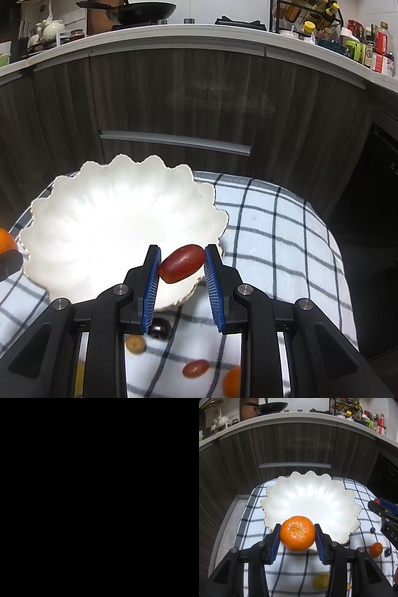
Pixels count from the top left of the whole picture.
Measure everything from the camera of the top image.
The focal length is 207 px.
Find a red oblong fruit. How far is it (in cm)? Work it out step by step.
Pixel: (182, 263)
Opposite edges: (175, 250), (189, 277)
Size in the image = sqrt((189 - 175)^2 + (277 - 250)^2) = 30 px
Actual size: about 1.7 cm
Depth = focal length * actual size / size in the image = 207 * 1.7 / 30 = 11.7 cm
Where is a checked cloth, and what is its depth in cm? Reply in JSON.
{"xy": [273, 238], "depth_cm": 30.3}
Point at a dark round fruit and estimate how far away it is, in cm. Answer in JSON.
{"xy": [159, 327], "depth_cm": 18.9}
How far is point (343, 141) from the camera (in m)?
0.531
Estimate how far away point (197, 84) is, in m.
0.572
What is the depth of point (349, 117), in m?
0.473
